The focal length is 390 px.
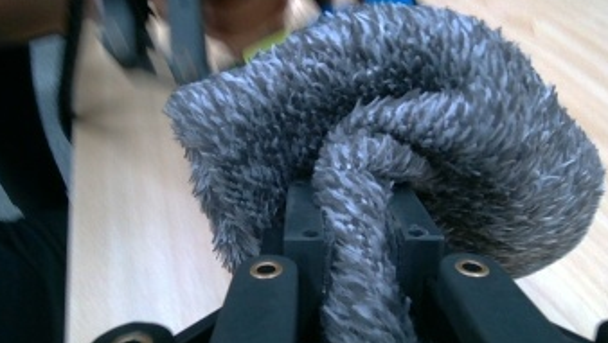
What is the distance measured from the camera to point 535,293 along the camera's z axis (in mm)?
203

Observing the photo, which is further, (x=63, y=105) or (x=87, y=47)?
(x=87, y=47)

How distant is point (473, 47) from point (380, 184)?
3.5cm

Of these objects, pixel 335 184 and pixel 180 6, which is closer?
pixel 335 184

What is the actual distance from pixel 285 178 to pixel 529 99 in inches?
2.24

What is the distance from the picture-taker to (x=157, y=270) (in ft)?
0.722

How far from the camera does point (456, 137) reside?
8.2 centimetres

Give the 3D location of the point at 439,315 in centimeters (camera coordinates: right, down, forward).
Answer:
(2.3, 2.5, 6.6)

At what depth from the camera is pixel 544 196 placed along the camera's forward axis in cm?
8.9

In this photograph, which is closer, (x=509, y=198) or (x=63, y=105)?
(x=509, y=198)

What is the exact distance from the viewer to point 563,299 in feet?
0.657

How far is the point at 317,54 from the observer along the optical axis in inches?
3.21

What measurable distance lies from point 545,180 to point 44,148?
1.516ft

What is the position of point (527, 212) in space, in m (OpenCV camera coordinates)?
(0.054, 0.010, 0.092)

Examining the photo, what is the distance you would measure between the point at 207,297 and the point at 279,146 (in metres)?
0.149

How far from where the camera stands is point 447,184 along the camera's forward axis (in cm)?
9.2

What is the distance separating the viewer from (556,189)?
89 millimetres

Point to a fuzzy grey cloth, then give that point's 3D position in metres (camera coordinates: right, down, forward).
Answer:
(402, 131), at (0.021, -0.009, 0.084)
